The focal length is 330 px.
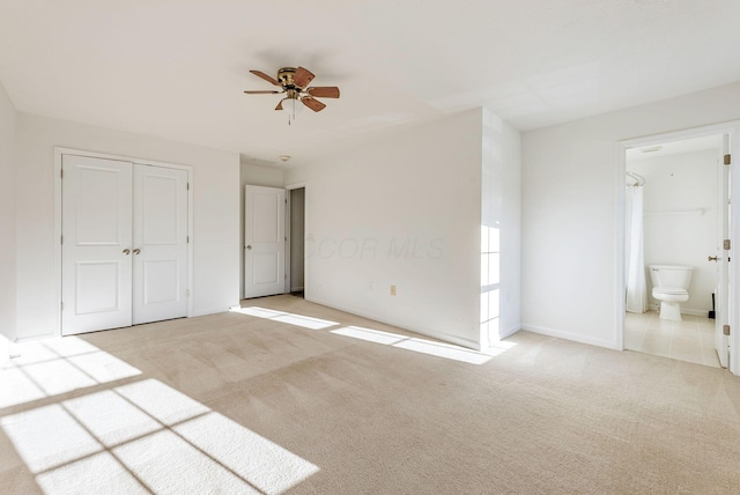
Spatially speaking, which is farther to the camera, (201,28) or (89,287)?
(89,287)

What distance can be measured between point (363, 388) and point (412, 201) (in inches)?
92.7

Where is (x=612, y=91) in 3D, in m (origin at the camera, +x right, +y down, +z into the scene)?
(2.23, -1.43, 3.05)

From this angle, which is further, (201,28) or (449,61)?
(449,61)

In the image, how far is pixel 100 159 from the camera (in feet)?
13.4

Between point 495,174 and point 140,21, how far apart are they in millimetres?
3312

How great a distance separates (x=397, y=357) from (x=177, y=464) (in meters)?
1.97

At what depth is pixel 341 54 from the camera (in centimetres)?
244

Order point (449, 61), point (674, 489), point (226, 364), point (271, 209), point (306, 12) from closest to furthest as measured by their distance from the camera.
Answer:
1. point (674, 489)
2. point (306, 12)
3. point (449, 61)
4. point (226, 364)
5. point (271, 209)

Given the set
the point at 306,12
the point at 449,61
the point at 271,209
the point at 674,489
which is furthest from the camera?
the point at 271,209

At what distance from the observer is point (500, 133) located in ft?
12.3

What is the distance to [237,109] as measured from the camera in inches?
137

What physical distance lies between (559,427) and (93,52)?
4120mm

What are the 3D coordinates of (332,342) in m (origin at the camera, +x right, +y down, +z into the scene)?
(-0.41, 1.05, 3.65)

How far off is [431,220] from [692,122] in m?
2.56

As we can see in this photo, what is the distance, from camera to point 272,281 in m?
6.50

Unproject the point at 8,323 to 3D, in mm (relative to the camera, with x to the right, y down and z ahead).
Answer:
(-3607, 756, 3305)

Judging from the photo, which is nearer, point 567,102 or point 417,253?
point 567,102

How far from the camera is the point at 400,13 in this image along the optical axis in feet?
6.56

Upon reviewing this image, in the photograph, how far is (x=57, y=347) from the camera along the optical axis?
3.48 metres

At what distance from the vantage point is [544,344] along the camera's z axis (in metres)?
3.68

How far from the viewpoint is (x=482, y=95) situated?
3.12 metres

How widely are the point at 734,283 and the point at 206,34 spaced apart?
184 inches
